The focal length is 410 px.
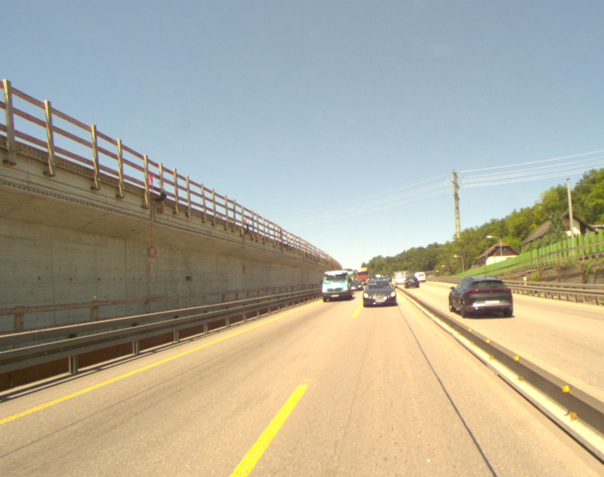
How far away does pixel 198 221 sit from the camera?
2020 cm

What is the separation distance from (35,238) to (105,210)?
1.90m

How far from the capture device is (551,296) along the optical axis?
2123 cm

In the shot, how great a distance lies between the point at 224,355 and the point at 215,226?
12074 millimetres

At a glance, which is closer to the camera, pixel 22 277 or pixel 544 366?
pixel 544 366

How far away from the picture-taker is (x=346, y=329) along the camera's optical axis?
44.5ft

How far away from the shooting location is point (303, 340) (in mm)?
11600

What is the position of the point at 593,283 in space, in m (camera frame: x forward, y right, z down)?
(17.87, 14.44, 2.12)

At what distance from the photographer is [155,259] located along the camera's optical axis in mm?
16070

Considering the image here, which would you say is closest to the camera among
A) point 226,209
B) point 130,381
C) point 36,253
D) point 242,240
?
point 130,381

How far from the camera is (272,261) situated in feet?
115

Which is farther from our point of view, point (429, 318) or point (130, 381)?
point (429, 318)

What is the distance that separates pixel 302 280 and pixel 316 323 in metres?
32.7

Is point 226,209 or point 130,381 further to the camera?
point 226,209

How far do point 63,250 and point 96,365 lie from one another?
188 inches

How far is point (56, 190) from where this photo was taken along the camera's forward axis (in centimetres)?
1224

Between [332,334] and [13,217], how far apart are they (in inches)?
335

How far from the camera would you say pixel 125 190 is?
15.1m

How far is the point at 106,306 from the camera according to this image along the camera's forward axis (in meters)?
12.7

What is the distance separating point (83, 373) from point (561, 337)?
36.9ft

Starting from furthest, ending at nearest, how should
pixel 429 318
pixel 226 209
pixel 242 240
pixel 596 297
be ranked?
pixel 242 240
pixel 226 209
pixel 596 297
pixel 429 318

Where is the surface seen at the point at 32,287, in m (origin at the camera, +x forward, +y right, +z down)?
(12.47, -6.87, 1.40)

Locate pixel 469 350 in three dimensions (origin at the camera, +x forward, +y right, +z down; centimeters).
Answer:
(723, 322, 213)
